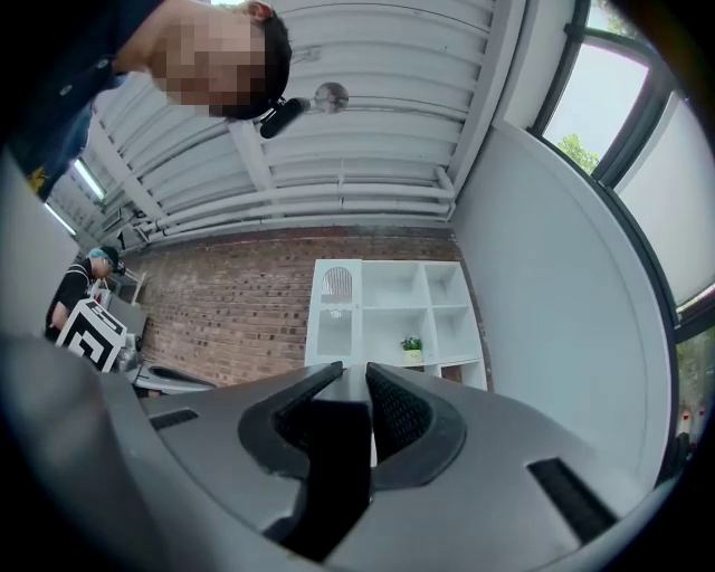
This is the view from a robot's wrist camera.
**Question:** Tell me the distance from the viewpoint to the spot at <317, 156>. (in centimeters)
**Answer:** 134

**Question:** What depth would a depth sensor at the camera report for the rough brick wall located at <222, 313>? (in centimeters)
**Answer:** 125

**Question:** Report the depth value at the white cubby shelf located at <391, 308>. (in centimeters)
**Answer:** 97

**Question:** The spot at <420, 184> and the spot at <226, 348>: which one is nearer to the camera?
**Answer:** spot at <226, 348>

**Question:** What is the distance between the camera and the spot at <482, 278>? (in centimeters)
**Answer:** 125

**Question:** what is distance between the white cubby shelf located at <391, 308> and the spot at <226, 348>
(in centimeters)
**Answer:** 133

